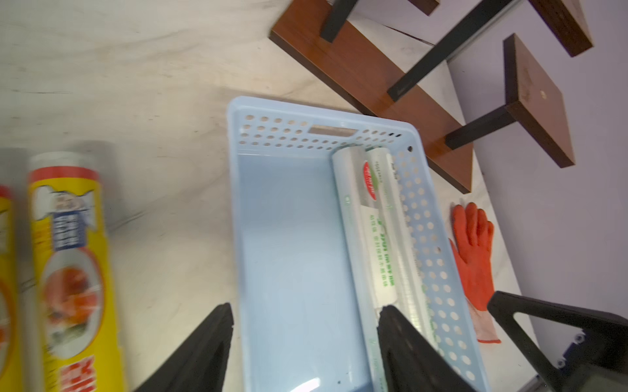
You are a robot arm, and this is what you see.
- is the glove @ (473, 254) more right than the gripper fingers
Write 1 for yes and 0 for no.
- 1
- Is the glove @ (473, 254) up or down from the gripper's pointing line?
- Down.
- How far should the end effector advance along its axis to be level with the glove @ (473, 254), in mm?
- 254 mm.
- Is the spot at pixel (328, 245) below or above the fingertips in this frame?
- Above.
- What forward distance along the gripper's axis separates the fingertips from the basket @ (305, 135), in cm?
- 19.7 cm.
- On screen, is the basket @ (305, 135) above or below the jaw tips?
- Above.
